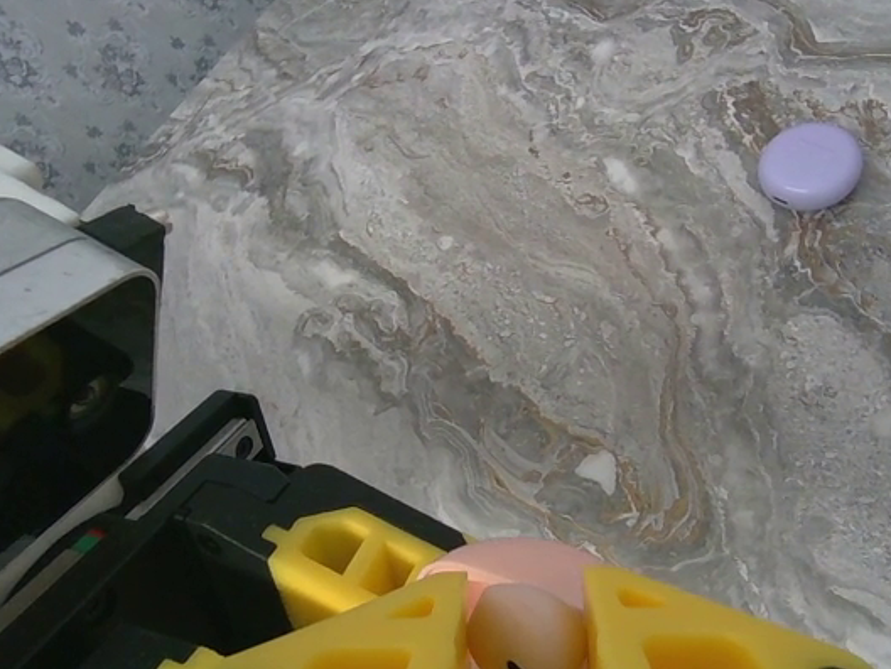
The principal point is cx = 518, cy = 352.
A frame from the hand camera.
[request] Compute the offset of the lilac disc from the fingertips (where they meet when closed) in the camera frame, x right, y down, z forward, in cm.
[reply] (14.6, -12.9, 23.7)
